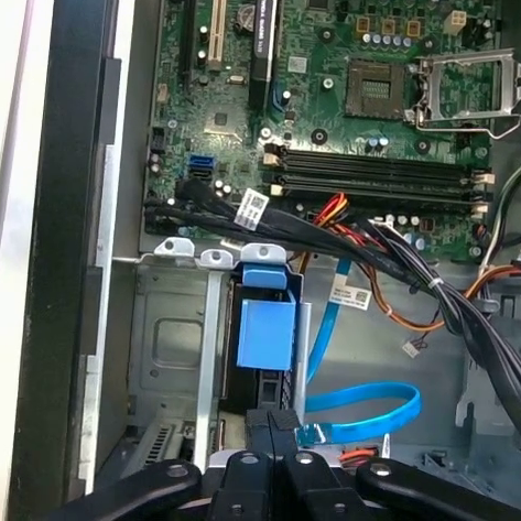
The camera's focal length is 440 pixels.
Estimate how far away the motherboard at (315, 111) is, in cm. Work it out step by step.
True span ≈ 23.6 cm
Edge pixels: (153, 97), (490, 128)
Apparent span = sqrt((490 - 153)^2 + (128 - 97)^2) = 338 px
Distance from the camera = focal length * true span / apparent span = 440 * 23.6 / 338 = 30.7 cm
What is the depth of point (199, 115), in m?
0.31
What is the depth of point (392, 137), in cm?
31.3
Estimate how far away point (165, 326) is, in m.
0.32
